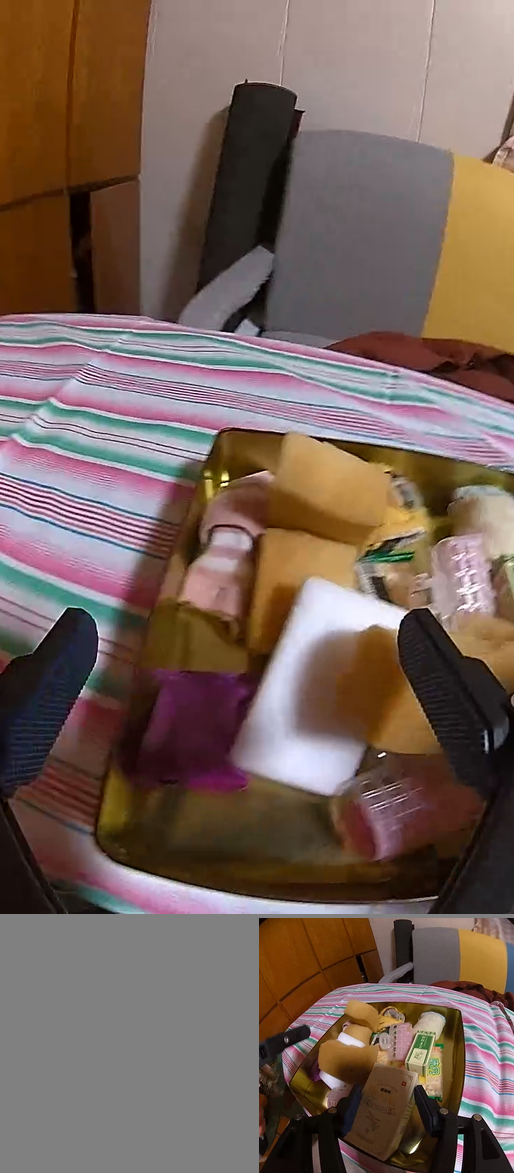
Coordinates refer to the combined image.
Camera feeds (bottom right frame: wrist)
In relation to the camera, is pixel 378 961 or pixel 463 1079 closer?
pixel 463 1079

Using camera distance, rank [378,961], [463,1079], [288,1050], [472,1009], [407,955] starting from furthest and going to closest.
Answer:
[378,961], [407,955], [288,1050], [472,1009], [463,1079]

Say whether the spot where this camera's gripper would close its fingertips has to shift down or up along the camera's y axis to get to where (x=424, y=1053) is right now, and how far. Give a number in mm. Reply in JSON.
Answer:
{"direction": "up", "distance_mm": 37}

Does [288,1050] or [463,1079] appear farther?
[288,1050]

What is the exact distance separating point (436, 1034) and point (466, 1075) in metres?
0.089

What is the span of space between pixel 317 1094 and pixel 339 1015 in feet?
0.948

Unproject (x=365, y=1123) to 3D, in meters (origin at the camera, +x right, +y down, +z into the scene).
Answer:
(-0.021, 0.076, 0.100)

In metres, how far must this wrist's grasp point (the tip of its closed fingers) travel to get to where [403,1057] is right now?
0.071

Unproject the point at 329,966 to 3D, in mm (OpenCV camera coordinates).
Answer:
(-431, -618, 704)

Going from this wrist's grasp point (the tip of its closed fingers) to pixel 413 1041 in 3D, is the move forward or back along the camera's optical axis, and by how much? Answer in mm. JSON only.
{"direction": "forward", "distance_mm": 58}

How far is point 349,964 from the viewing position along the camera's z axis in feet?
2.805

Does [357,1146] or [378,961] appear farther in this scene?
[378,961]

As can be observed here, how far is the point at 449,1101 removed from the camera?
0.479ft

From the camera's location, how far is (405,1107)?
3.93 inches

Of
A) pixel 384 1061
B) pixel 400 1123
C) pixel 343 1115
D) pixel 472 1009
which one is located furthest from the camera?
pixel 472 1009

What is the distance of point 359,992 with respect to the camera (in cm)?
51.4

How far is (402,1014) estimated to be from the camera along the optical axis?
266 mm

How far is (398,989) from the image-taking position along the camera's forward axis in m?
0.431

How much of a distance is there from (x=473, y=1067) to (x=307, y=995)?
36.23 inches

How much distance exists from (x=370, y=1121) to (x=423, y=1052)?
0.377ft

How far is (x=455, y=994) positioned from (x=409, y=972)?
71.2cm

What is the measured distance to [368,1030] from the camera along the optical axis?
0.775 feet

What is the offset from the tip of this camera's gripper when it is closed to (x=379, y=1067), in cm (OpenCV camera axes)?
(-0.9, -2.3, 0.5)

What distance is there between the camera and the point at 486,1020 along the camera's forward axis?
24.3cm

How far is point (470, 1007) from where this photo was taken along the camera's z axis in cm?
28.6

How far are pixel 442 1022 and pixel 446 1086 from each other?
4.74 inches

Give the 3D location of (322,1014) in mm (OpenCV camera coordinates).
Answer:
(-273, -137, 456)
